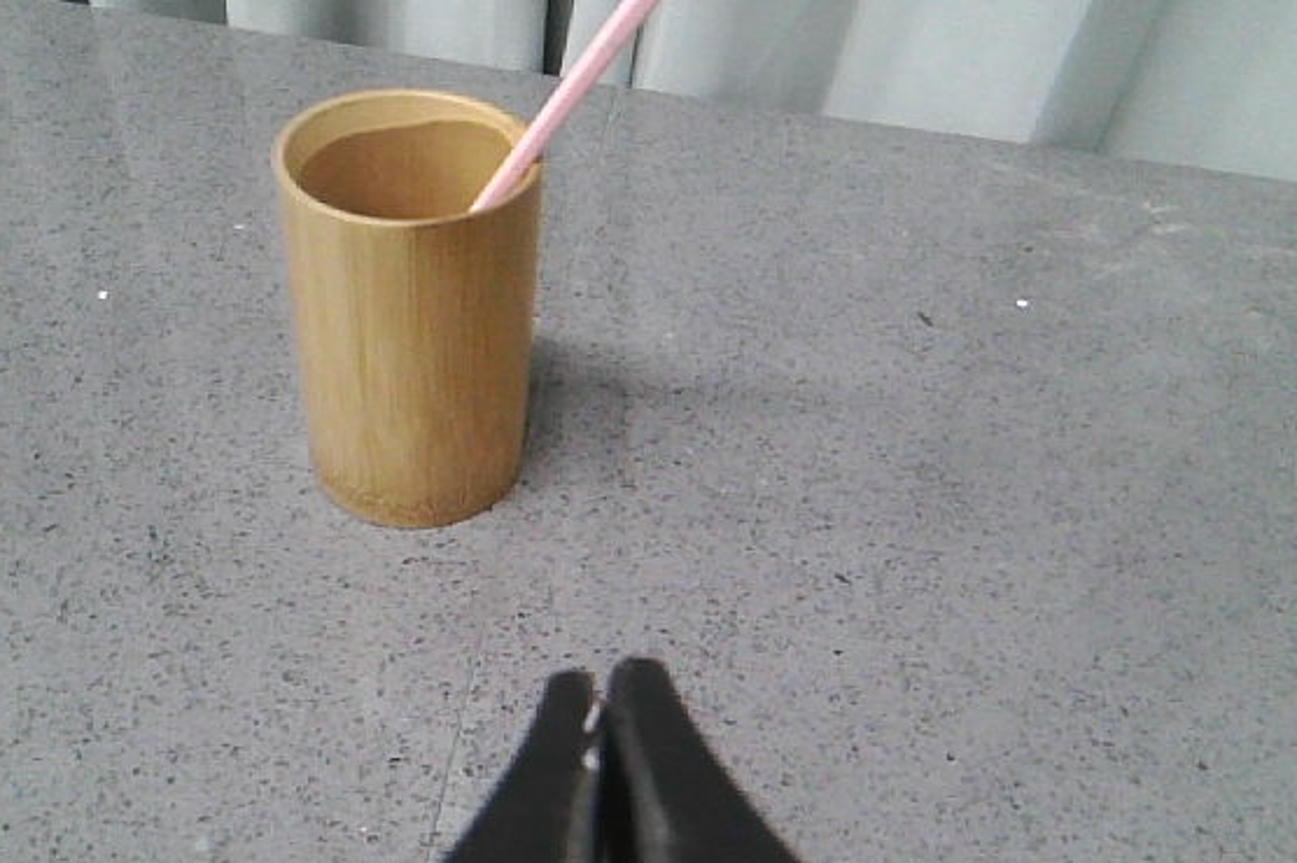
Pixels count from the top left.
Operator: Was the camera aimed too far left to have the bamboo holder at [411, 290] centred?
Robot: No
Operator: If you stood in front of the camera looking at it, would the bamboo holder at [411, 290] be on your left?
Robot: No
